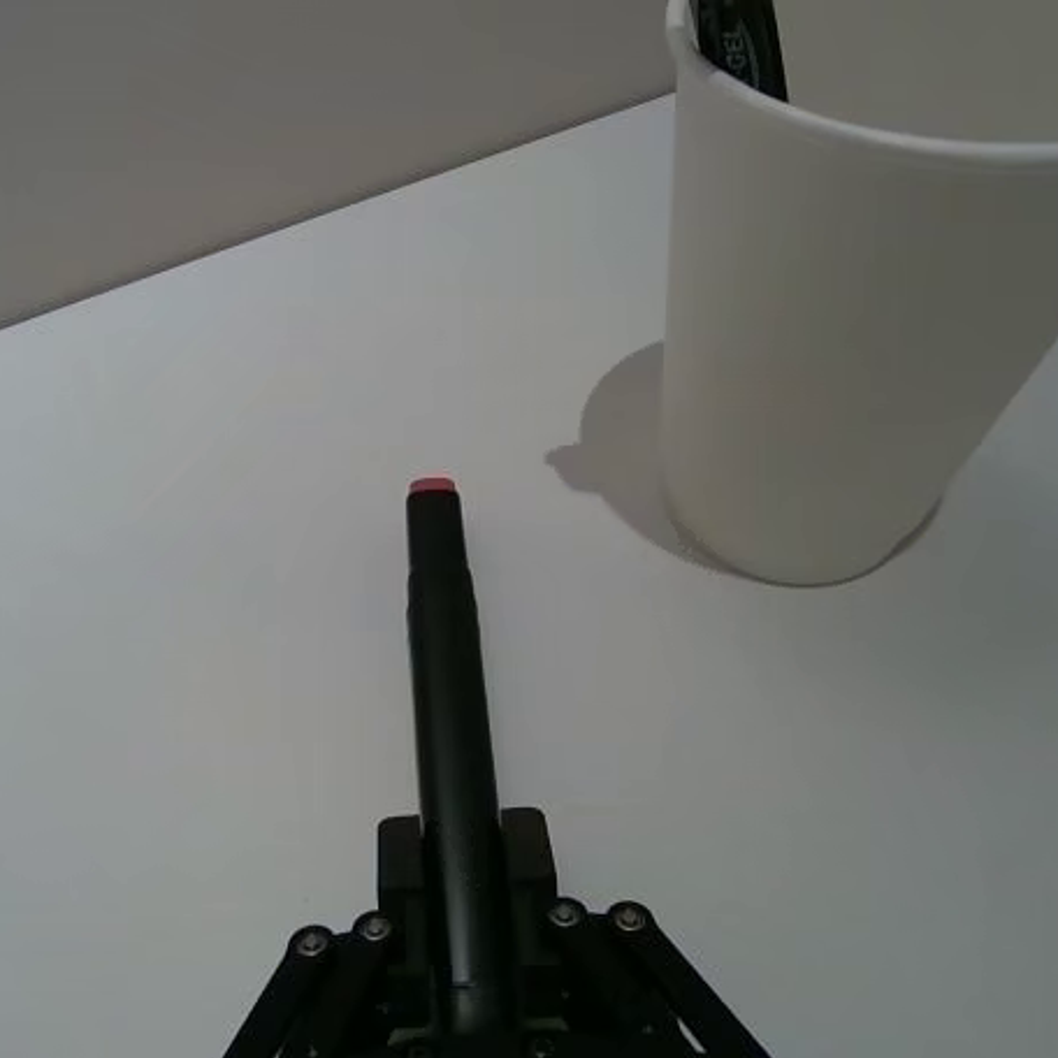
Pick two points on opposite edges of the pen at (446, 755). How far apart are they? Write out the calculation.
Real span ≈ 1.5 cm
Opposite edges: (415, 758), (491, 752)
Apparent span = √((491 - 415)² + (758 - 752)²) = 76 px
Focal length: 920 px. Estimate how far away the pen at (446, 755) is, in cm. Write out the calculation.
Distance from the camera = focal length × real span / apparent span = 920 × 1.5 / 76 = 18.2 cm
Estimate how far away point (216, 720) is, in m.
0.20
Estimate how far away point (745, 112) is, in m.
0.13
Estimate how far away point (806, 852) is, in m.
0.18
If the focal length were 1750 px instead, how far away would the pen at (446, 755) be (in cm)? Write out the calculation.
Distance from the camera = focal length × real span / apparent span = 1750 × 1.5 / 76 = 34.5 cm
